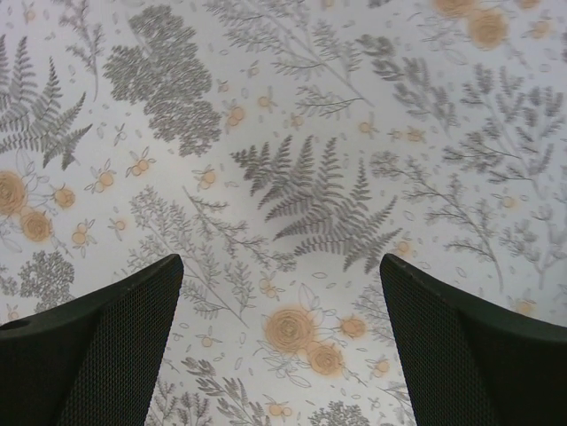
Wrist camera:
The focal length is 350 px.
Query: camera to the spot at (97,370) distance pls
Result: The spot at (97,370) sits about 8.2 cm away.
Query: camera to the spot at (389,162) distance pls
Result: The spot at (389,162) sits about 29.3 cm away.
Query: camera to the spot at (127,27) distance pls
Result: The spot at (127,27) sits about 29.7 cm away.
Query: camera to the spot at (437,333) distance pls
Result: The spot at (437,333) sits about 9.5 cm away.
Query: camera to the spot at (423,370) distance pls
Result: The spot at (423,370) sits about 10.4 cm away.
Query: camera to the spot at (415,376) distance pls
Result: The spot at (415,376) sits about 11.0 cm away.
